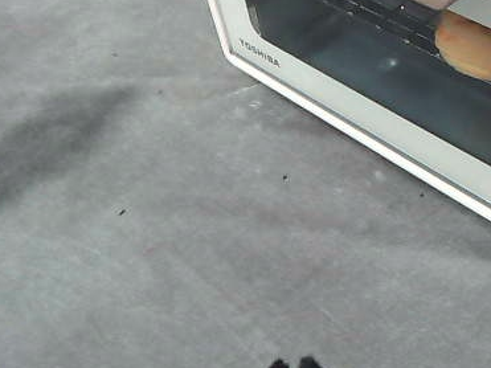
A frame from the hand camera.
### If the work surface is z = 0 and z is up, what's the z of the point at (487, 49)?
It's 13.1cm up.

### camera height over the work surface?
The camera is at 34.3cm.

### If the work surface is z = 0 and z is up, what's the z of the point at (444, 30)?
Its height is 12.9cm.

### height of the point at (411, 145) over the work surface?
Its height is 3.8cm.

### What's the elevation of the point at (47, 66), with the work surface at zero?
Its height is 0.0cm.

